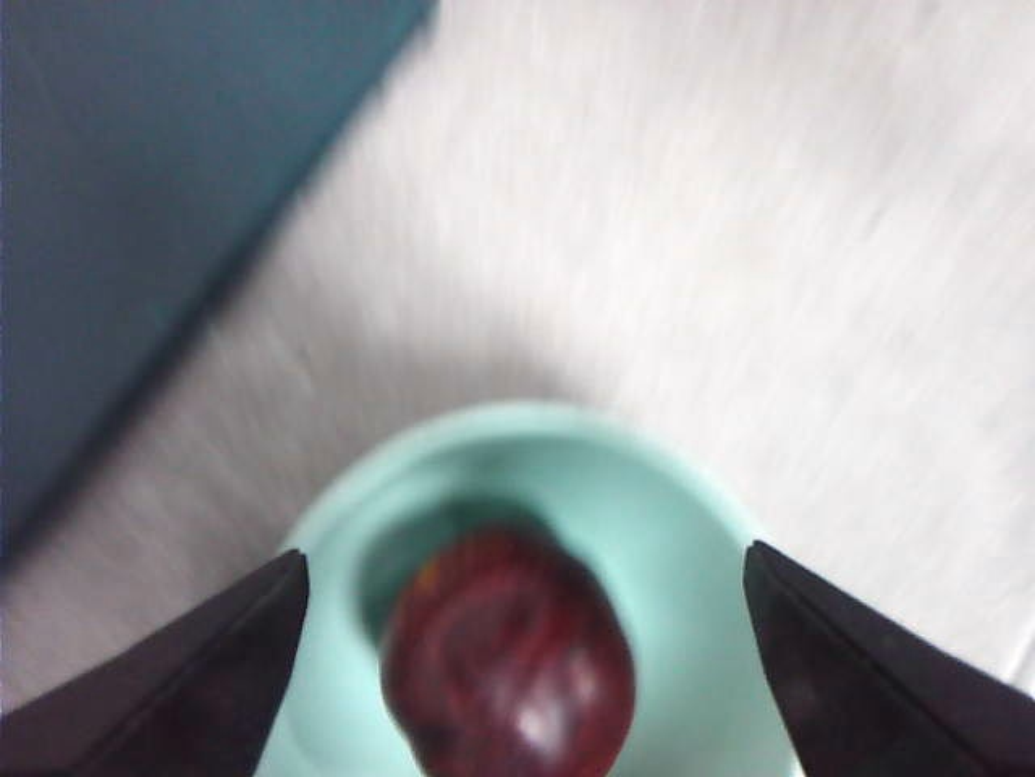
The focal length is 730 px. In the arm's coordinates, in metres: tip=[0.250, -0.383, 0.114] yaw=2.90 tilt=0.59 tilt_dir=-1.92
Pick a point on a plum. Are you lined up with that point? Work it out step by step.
Plum: at (508, 659)
Going straight down, the gripper lands at: (520, 564)
Error right in the picture ≈ -0.003 m
Error up in the picture ≈ -0.019 m
Picture right, in the arm's axes = (cos(yaw), sin(yaw)) = (cos(2.90), sin(2.90)) = (-0.971, 0.239)
Picture up, in the arm's axes = (-sin(yaw), cos(yaw)) = (-0.239, -0.971)
Move = error right × picture right + error up × picture up = -0.003 × (-0.971, 0.239) + (-0.019) × (-0.239, -0.971) = (0.007, 0.018) m
New position = tip + move = (0.250, -0.383) + (0.007, 0.018) = (0.257, -0.365) m
Distance to move = √(0.007² + 0.018²) = 0.019 m
Lined up (within 0.02 m)? 0.019 < 0.02, so yes
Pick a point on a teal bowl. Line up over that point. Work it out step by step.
Teal bowl: at (652, 526)
Going straight down, the gripper lands at: (520, 564)
Error right in the picture ≈ 0.036 m
Error up in the picture ≈ 0.010 m
Picture right, in the arm's axes = (cos(yaw), sin(yaw)) = (cos(2.90), sin(2.90)) = (-0.971, 0.239)
Picture up, in the arm's axes = (-sin(yaw), cos(yaw)) = (-0.239, -0.971)
Move = error right × picture right + error up × picture up = 0.036 × (-0.971, 0.239) + 0.010 × (-0.239, -0.971) = (-0.037, -0.001) m
New position = tip + move = (0.250, -0.383) + (-0.037, -0.001) = (0.213, -0.384) m
Distance to move = √((-0.037)² + (-0.001)²) = 0.037 m
Already lined up (within 0.02 m)? 0.037 ≥ 0.02, so no
